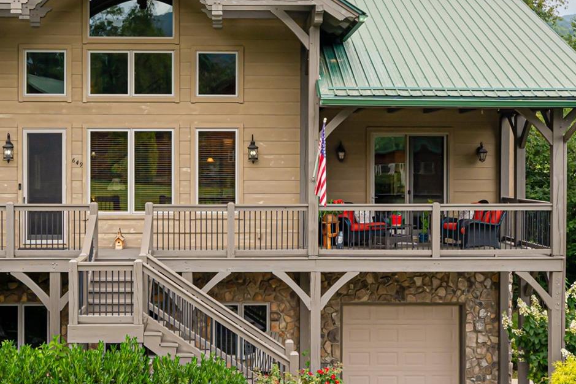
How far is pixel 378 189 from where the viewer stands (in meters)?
15.8

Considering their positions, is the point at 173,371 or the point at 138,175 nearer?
the point at 173,371

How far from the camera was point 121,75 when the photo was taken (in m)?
14.7

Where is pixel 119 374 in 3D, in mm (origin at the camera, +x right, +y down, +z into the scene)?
(-2246, 2427, 10085)

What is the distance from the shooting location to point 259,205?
44.4 ft

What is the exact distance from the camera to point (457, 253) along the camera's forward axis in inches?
539

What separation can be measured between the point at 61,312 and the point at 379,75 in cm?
726

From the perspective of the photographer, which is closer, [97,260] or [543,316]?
[97,260]

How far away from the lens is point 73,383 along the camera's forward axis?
10.0m

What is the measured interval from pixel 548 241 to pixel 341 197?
3952mm

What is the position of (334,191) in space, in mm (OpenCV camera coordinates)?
(927, -27, 15646)

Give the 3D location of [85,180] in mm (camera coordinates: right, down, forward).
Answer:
(-3952, -234, 14591)

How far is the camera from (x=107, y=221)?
14523mm

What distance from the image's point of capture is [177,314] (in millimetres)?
12023

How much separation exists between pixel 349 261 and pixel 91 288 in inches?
178

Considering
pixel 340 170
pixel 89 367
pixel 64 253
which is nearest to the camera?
pixel 89 367

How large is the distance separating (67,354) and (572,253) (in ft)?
67.5

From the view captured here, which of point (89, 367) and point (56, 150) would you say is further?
point (56, 150)

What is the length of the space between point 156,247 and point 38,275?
2562mm

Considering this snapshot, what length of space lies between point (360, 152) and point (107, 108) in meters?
5.17

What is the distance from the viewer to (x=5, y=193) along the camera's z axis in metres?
14.4

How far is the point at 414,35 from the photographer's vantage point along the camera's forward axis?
1539 cm

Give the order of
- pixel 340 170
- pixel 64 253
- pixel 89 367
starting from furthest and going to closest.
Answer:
pixel 340 170
pixel 64 253
pixel 89 367
